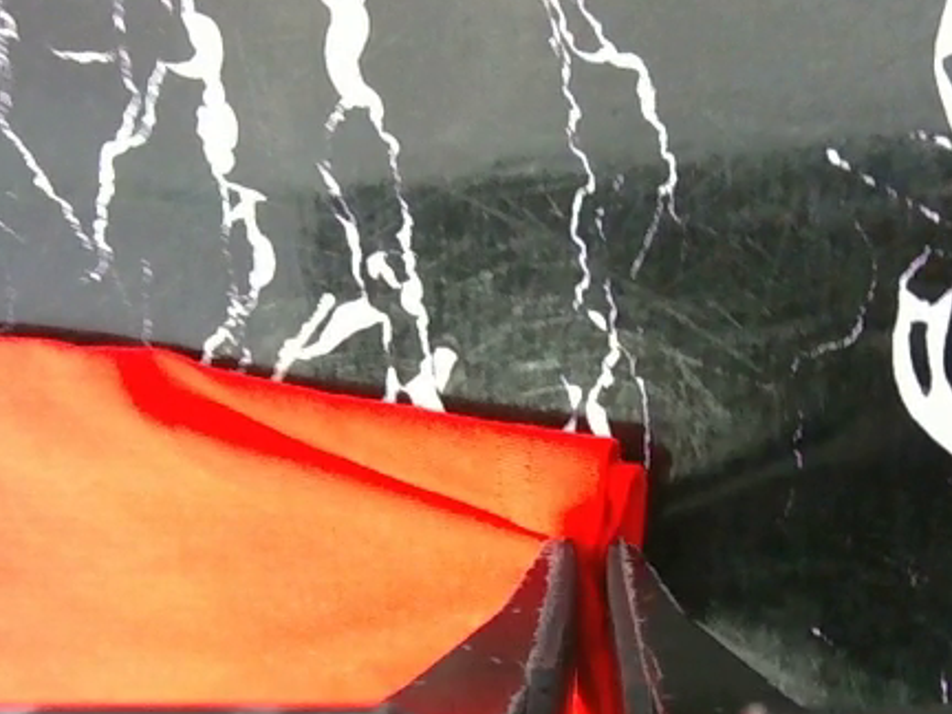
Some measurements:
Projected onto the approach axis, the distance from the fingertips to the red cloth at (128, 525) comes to 2.8 cm.
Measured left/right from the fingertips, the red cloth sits 10.2 cm to the left.
